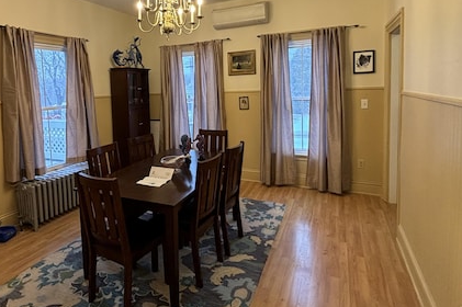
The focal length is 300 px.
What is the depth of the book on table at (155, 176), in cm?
247.7
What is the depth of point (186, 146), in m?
3.016
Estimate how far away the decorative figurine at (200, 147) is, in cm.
369.3
